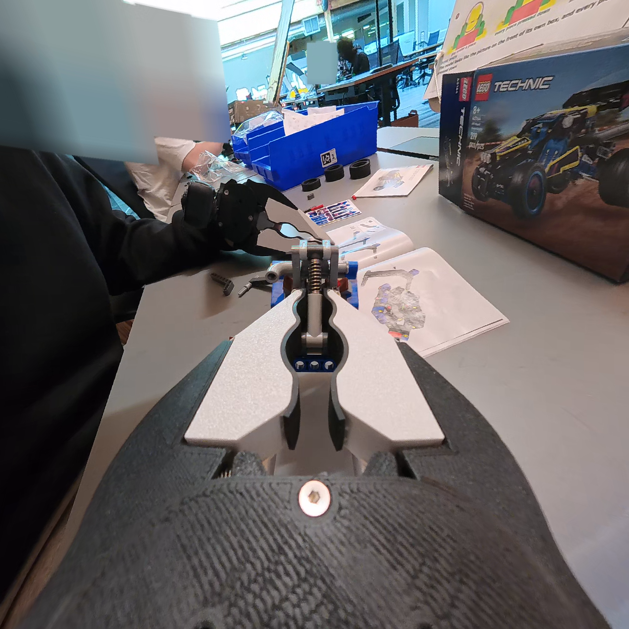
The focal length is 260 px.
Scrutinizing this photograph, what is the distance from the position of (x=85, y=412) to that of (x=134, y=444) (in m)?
0.277

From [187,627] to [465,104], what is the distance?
409mm

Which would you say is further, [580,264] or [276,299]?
[580,264]

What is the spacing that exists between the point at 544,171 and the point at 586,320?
0.131m

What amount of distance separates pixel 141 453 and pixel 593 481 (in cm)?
19.2

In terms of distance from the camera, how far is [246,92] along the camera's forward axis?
477.9cm

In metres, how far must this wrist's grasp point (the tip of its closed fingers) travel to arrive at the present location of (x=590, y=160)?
0.225

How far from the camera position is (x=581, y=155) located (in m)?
0.195

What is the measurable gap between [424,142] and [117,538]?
801 millimetres

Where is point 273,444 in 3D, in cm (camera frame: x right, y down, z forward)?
(-1.1, 3.5, 7.2)

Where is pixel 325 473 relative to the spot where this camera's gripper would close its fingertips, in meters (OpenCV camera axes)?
(0.007, 0.110, 0.006)

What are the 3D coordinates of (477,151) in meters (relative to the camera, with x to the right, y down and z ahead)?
(0.178, -0.177, 0.287)

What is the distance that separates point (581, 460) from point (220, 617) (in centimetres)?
17.9

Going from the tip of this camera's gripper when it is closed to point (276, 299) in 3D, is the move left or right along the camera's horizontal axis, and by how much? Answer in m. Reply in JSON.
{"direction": "left", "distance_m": 0.024}

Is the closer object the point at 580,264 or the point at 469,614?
the point at 469,614

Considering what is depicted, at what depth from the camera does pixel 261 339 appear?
3.74 inches

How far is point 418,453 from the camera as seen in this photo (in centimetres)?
6.1

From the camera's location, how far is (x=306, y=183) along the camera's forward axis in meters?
0.591

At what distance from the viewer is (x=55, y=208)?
0.289 meters

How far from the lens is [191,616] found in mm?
37

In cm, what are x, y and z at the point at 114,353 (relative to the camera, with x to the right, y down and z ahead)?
(-24.1, 4.7, 31.9)

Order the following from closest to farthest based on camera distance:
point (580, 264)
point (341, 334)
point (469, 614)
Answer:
point (469, 614) < point (341, 334) < point (580, 264)

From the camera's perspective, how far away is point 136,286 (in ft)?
1.467

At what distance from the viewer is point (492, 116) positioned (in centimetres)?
25.6

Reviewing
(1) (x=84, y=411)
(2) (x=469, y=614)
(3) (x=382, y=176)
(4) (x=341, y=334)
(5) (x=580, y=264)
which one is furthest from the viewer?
(3) (x=382, y=176)

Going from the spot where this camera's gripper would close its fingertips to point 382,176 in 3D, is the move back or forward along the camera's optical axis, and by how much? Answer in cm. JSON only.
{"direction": "forward", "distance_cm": 36.6}
